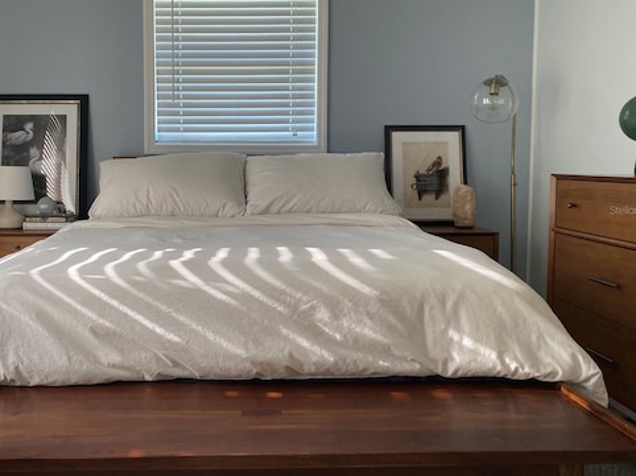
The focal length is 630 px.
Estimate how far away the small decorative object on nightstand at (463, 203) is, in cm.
355.5
